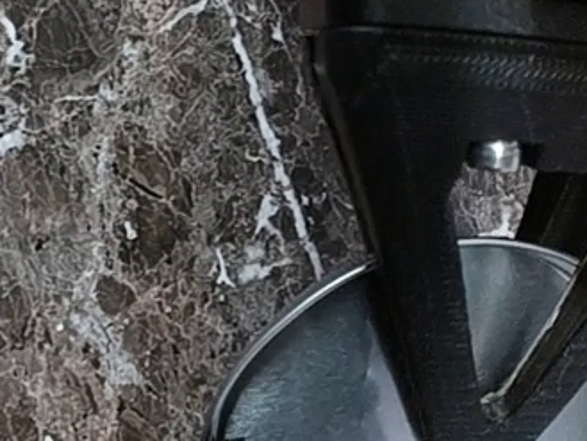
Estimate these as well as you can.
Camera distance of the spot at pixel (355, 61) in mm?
62 mm

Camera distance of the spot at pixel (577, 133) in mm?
67 mm

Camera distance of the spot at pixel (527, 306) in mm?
109 mm

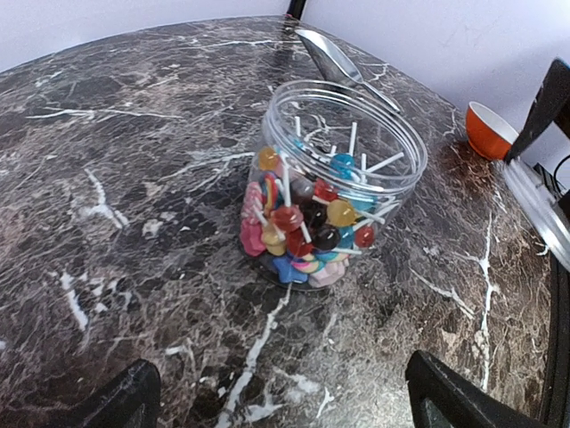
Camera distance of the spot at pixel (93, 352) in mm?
131 mm

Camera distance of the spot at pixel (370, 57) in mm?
573 mm

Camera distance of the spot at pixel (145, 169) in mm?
221 mm

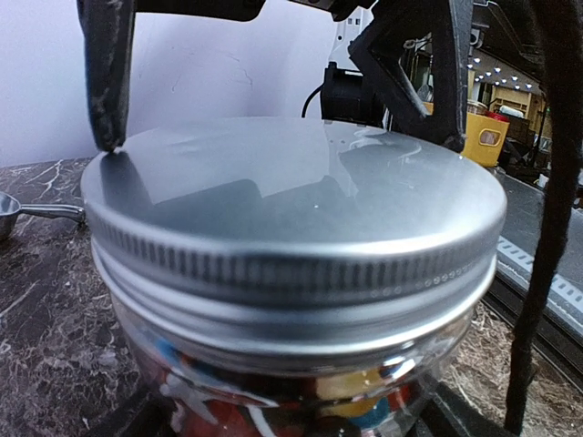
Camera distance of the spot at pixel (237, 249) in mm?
32 mm

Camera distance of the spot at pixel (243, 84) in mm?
561 mm

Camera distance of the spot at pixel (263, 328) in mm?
36 mm

